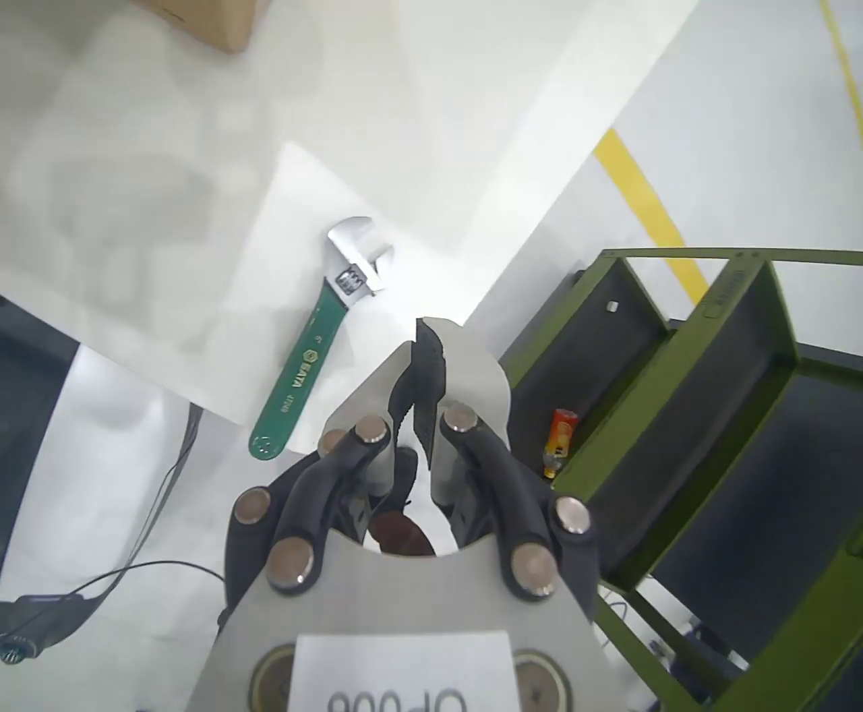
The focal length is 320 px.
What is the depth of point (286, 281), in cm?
18.2
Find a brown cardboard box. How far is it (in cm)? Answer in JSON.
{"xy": [220, 23], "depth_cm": 12.2}
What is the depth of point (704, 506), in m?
0.646
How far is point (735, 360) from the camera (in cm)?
59.7
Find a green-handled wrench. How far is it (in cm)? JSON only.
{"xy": [352, 278], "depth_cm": 18.2}
